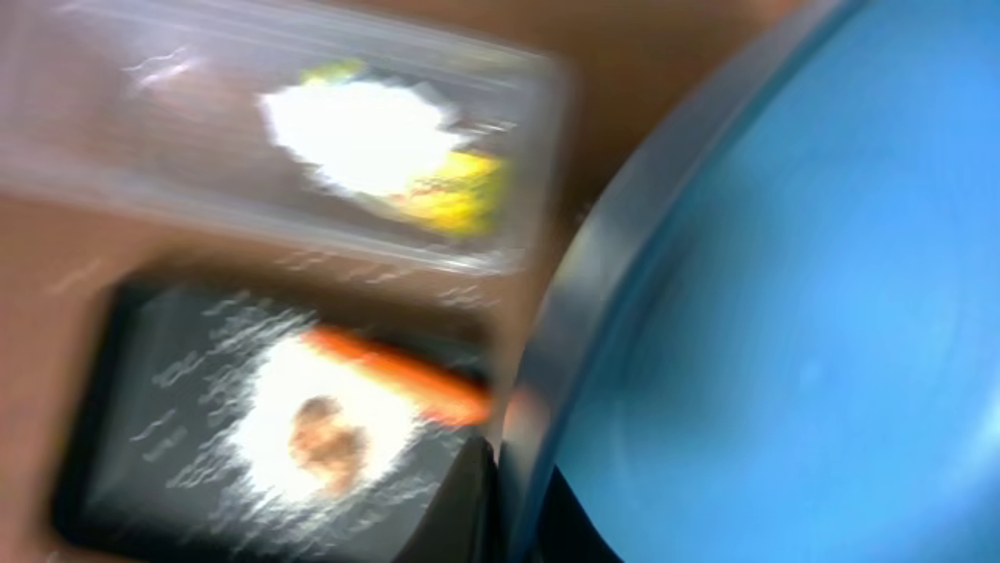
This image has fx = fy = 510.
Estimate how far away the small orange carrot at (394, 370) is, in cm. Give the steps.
True size: about 14.1 cm
Edge pixels: (313, 328), (484, 418)
Size in pixels = sqrt((484 - 313)^2 + (418 - 328)^2) = 193 px
Depth = focal length * true size / size in pixels = 510 * 14.1 / 193 = 37.3 cm
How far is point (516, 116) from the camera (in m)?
0.394
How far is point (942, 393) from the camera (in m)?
0.132
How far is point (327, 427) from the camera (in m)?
0.361
